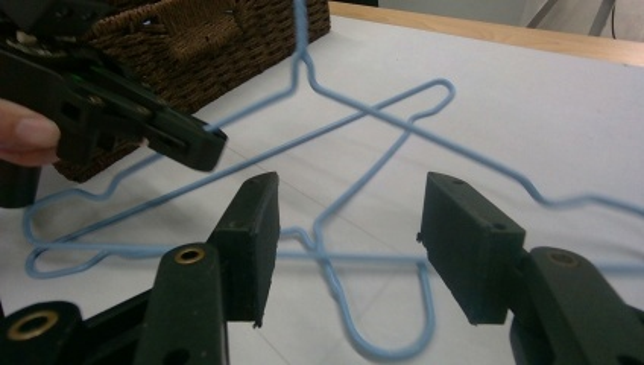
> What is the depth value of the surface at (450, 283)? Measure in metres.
0.086 metres.
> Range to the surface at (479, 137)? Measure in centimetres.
27.4 centimetres.
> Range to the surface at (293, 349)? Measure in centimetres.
18.0 centimetres.
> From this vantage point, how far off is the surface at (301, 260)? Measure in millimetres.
218 millimetres.
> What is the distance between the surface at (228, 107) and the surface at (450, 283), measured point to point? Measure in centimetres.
33.1 centimetres.
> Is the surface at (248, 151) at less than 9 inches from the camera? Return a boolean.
False
